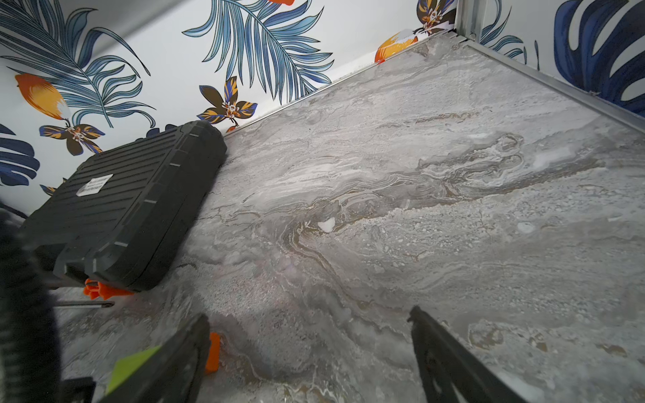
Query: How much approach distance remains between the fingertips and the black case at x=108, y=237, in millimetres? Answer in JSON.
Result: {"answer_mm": 159}
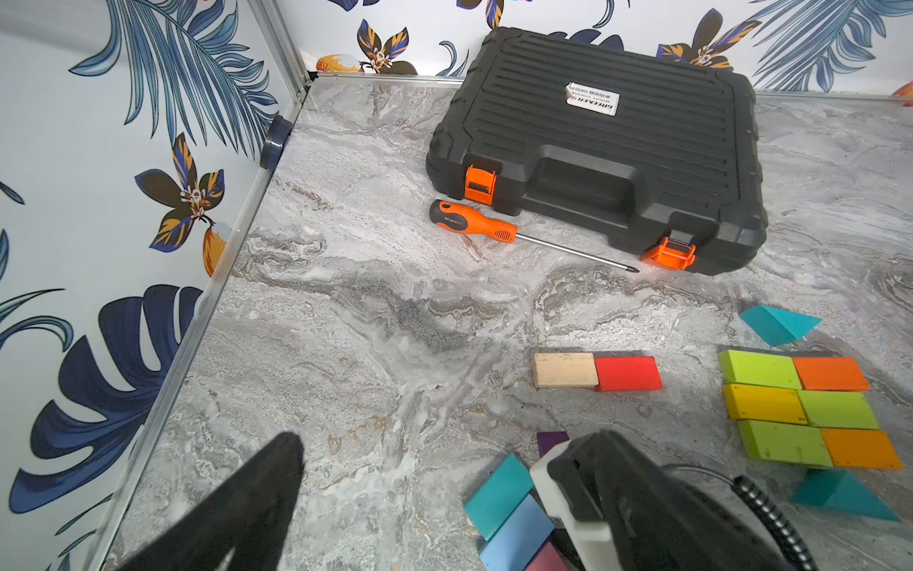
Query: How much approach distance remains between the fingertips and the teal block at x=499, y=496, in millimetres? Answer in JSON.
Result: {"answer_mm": 100}
